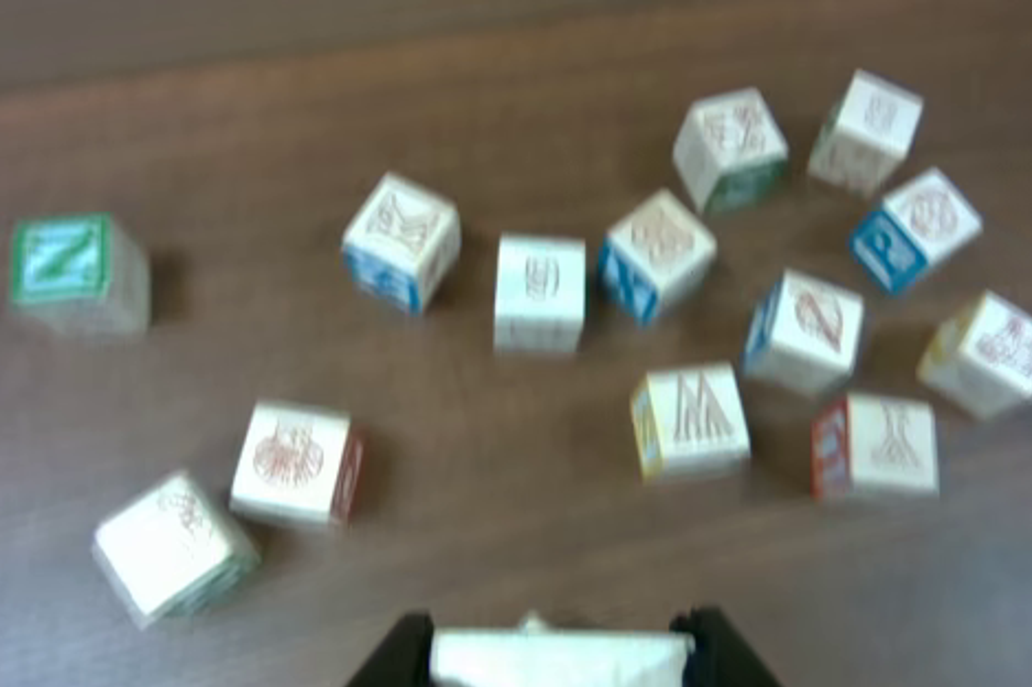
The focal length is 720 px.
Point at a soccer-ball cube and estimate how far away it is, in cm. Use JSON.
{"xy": [986, 364], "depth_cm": 25.1}
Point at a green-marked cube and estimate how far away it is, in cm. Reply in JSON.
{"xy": [75, 260], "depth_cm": 23.0}
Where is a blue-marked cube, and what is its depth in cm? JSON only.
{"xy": [923, 223], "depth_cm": 26.7}
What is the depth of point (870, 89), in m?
0.28
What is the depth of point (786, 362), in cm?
25.2
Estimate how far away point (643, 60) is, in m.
0.32
